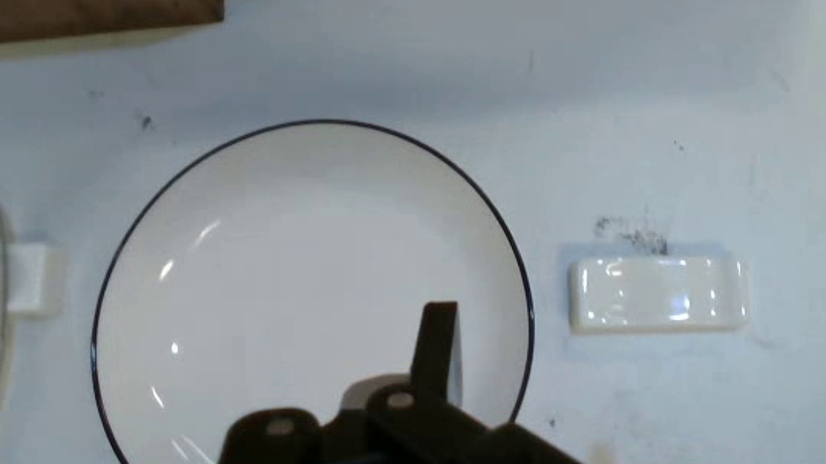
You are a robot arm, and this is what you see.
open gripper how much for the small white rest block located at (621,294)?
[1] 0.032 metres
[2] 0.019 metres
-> 1
